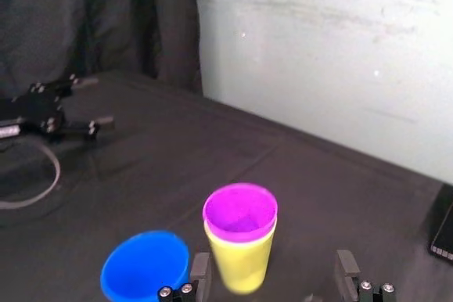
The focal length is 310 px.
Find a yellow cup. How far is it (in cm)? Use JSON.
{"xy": [239, 264], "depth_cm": 26.3}
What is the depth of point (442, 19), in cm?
56.5
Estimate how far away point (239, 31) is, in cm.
88.8
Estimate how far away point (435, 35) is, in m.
0.583
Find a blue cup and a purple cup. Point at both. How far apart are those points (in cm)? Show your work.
Blue cup: pixel (146, 271), depth ≈ 27.4 cm
Purple cup: pixel (240, 212), depth ≈ 30.1 cm
Offset across the image ≈ 9.6 cm
Depth offset = 30.1 - 27.4 = 2.7 cm
Straight-line distance = √(offset across the image² + depth offset²) = √(9.6² + 2.7²) = 10.0 cm
